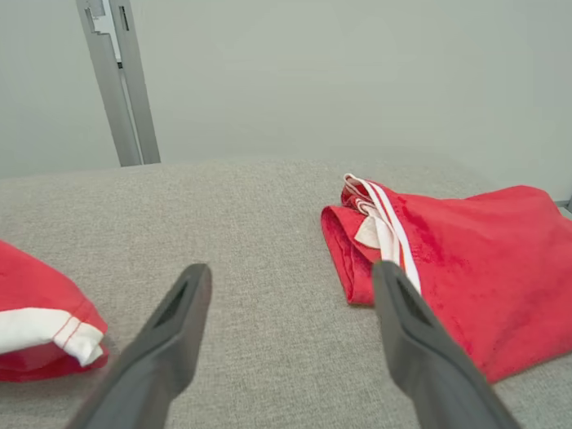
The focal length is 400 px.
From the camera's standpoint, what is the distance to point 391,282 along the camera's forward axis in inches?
3.80

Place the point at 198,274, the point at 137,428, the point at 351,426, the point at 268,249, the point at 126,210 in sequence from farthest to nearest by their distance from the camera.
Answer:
the point at 126,210 > the point at 268,249 > the point at 351,426 > the point at 198,274 > the point at 137,428

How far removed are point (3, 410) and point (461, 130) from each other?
85.9cm

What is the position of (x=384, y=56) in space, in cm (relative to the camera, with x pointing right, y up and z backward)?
(17.7, 28.0, -74.2)

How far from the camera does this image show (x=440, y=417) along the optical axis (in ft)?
0.219

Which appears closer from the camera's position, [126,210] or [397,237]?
[397,237]

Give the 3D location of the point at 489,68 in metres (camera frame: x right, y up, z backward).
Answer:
(0.384, 0.275, -0.780)

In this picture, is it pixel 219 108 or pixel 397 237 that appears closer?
pixel 397 237

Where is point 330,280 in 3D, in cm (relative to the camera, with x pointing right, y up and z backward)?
(3.1, -4.6, -27.3)

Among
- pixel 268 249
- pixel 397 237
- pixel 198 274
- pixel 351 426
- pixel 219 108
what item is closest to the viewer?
pixel 198 274

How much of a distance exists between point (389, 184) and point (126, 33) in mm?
508

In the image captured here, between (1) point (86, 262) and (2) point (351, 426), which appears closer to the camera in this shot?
(2) point (351, 426)

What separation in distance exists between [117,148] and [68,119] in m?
0.090

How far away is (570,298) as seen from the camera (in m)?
0.235

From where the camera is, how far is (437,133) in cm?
83.1

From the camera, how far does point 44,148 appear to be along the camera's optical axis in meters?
0.707

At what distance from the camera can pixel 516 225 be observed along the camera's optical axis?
28.8 cm

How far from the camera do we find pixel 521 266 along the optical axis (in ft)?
0.819

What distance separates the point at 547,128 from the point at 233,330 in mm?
888

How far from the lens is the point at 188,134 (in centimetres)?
75.5

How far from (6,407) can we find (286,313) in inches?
6.15

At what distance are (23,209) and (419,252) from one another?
0.340m

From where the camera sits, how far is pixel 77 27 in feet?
2.071
